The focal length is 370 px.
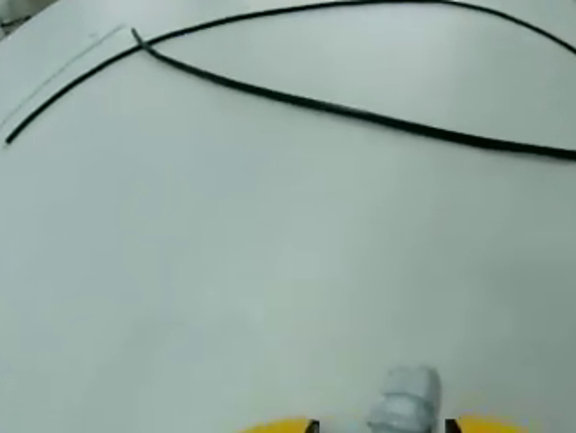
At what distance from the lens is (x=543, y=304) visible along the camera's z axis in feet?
0.45

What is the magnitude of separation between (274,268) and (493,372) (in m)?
0.11

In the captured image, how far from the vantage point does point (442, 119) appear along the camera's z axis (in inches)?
8.79

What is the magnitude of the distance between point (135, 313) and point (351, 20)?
325 millimetres

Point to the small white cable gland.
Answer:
(405,405)

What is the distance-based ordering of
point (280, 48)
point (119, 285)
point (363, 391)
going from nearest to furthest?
1. point (363, 391)
2. point (119, 285)
3. point (280, 48)

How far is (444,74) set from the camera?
0.26m

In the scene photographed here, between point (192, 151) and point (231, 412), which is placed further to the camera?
point (192, 151)

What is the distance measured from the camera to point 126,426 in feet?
0.43

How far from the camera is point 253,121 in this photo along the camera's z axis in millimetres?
238

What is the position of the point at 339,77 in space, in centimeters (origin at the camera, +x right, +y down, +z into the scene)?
(3.4, -10.4, 26.3)

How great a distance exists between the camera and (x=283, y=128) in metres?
0.23

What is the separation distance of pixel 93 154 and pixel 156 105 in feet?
0.20

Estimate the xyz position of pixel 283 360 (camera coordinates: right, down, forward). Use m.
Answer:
(-0.004, 0.058, 0.142)

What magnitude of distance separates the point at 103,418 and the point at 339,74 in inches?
10.40

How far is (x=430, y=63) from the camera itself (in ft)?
0.89

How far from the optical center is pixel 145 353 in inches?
5.94

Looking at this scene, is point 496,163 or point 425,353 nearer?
point 425,353
